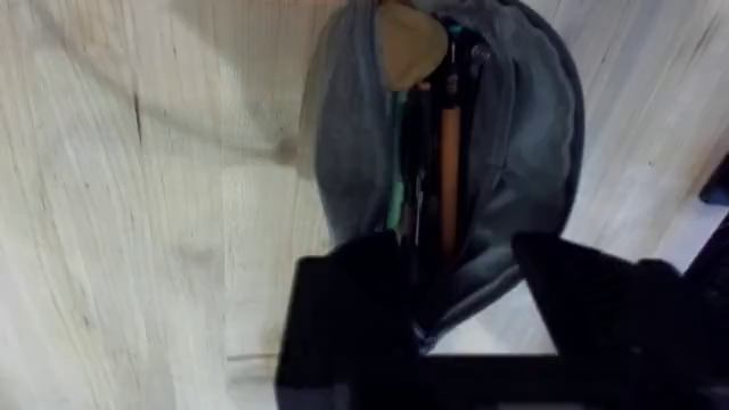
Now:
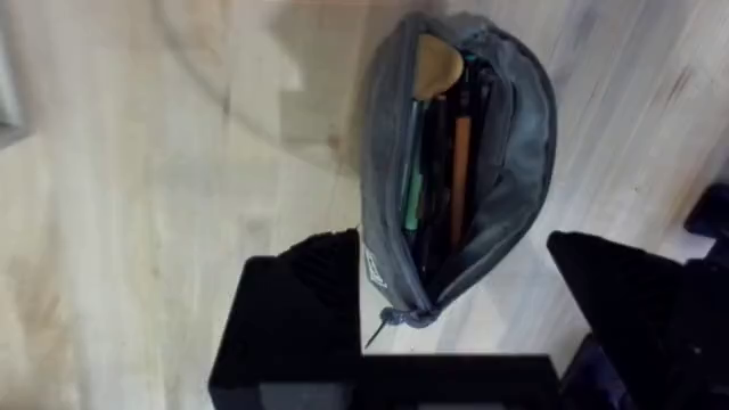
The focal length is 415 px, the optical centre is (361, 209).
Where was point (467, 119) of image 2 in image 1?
[456, 109]
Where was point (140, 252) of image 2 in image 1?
[61, 302]
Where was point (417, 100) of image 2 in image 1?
[390, 91]
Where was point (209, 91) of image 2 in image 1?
[106, 99]
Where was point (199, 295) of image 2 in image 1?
[147, 338]
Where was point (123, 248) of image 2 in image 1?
[38, 301]
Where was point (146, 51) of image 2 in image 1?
[1, 51]
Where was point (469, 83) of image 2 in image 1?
[457, 64]
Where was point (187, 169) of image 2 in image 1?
[99, 199]
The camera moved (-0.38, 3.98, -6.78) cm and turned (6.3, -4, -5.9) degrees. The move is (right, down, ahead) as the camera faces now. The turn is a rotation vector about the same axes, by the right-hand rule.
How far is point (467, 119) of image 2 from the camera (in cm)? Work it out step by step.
In image 1: (456, 109)
Lens distortion: small
Corrected for the turn = (456, 109) rotated by (-6.3, 4, 5.9) degrees = (492, 166)
Disparity in y = 166 - 119 = 47 px
Pixels from centre = 166 - 209 = -43 px
Depth = (focal length · move down - pixels from centre · move ahead) / disparity = (415 · 3.98 - (-43) · (-6.78)) / 47 = (1651.7 - 291.54) / 47 = 1360.16 / 47 = 28.9 cm
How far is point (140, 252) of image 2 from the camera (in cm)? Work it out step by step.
In image 1: (61, 302)
Lens distortion: small
Corrected for the turn = (61, 302) rotated by (-6.3, 4, 5.9) degrees = (86, 316)
Disparity in y = 316 - 252 = 64 px
Pixels from centre = 316 - 209 = 107 px
Depth = (focal length · move down - pixels from centre · move ahead) / disparity = (415 · 3.98 - 107 · (-6.78)) / 64 = (1651.7 - (-725.46)) / 64 = 2377.16 / 64 = 37.1 cm
